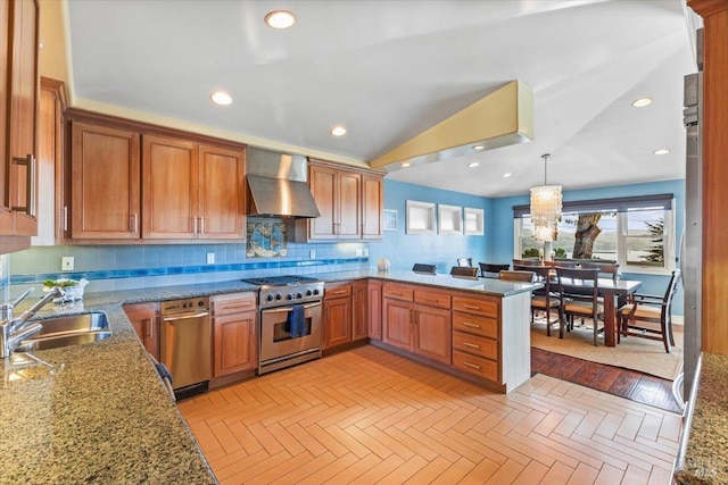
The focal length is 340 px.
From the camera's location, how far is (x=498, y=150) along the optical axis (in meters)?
4.80

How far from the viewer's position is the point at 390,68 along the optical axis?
2584mm

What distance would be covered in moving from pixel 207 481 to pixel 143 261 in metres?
2.99

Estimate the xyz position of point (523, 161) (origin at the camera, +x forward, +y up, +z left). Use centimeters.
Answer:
(523, 124, -244)

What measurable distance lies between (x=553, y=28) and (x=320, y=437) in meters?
3.16

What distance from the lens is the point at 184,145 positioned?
3064mm

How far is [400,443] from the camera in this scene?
2.24 meters

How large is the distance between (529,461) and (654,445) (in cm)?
88

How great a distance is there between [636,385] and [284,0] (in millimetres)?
4027

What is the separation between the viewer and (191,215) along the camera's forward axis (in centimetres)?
309

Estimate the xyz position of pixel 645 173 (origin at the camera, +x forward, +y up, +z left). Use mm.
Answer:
(5246, 1065, -4321)

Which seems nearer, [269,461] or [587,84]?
[269,461]

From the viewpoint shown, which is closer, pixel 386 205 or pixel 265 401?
pixel 265 401

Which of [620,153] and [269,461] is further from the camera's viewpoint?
[620,153]

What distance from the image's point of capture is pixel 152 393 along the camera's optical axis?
106 cm

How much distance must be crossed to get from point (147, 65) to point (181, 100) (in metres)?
0.47

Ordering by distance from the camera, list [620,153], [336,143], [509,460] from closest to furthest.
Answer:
[509,460] → [336,143] → [620,153]

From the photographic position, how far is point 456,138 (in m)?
3.38

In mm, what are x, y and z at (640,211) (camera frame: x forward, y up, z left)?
(5711, 513, -4628)

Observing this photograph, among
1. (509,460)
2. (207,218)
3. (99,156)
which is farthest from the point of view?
(207,218)

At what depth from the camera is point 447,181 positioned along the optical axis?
5883 millimetres

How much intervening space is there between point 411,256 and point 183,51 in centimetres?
425

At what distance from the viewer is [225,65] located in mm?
2383
